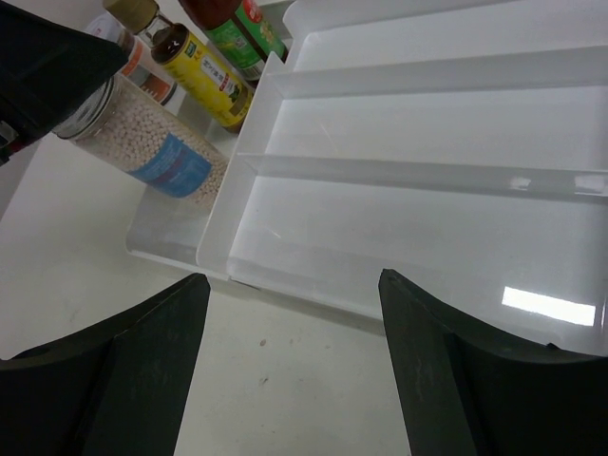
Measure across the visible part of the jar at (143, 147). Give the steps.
Actual span ~ 5.5 cm
Opposite edges: (130, 173), (164, 109)
Span in pixels = sqrt((164 - 130)**2 + (173 - 109)**2) = 72 px
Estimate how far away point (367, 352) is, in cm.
24.6
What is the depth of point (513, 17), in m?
0.28
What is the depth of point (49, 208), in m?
0.51
